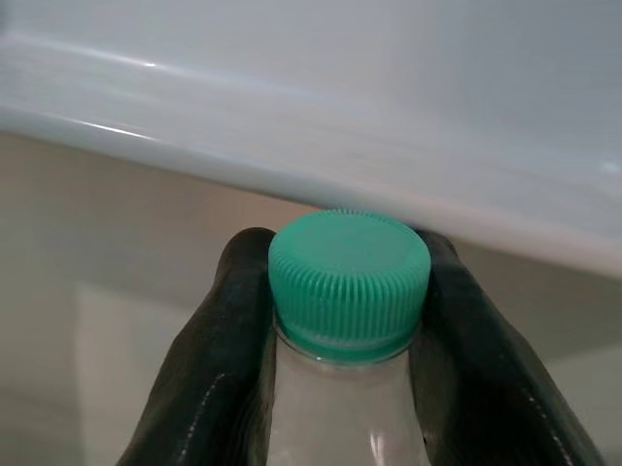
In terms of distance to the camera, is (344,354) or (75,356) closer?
(344,354)

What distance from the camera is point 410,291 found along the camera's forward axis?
0.07 metres

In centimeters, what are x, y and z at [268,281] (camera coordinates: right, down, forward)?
(-0.8, 1.0, 7.2)

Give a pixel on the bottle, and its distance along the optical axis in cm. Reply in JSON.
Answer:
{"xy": [345, 329], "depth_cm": 6.6}

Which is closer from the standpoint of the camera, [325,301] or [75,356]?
[325,301]

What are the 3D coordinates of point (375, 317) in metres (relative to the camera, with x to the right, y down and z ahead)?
(0.011, 0.015, 0.065)

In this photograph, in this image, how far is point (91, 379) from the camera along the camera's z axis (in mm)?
225

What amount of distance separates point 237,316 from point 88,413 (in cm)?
23.8

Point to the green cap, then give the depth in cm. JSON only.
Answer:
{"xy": [350, 280], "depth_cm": 6.5}

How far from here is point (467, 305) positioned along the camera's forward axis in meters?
0.07

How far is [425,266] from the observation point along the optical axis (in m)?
0.07

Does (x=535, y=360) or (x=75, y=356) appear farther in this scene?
(x=75, y=356)

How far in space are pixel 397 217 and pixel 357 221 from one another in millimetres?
12

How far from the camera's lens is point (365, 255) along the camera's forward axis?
0.229 ft

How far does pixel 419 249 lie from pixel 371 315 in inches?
0.67

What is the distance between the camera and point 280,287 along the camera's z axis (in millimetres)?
68

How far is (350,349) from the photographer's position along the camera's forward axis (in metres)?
0.07

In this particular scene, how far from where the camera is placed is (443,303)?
66 millimetres
